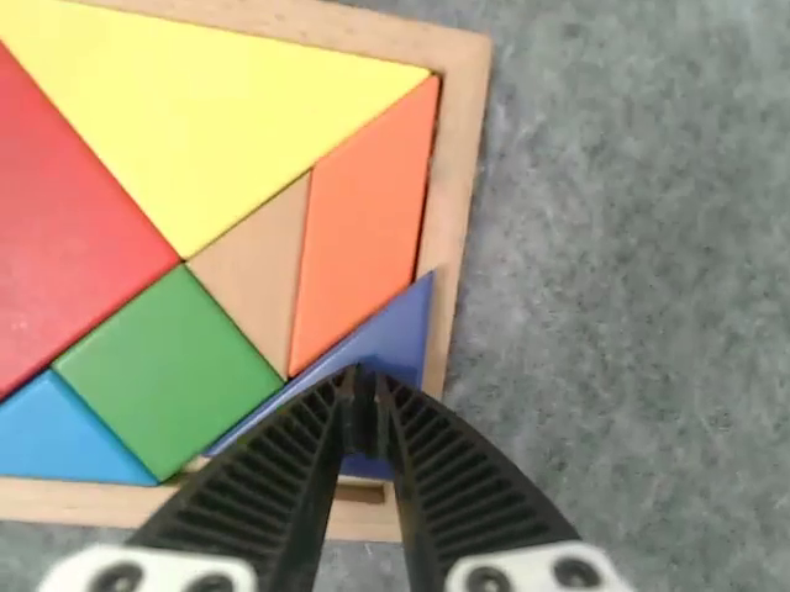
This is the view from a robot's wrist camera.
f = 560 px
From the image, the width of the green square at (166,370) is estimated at 0.036m.
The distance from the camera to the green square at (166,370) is 0.127m.
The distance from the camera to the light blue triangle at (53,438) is 0.126m.
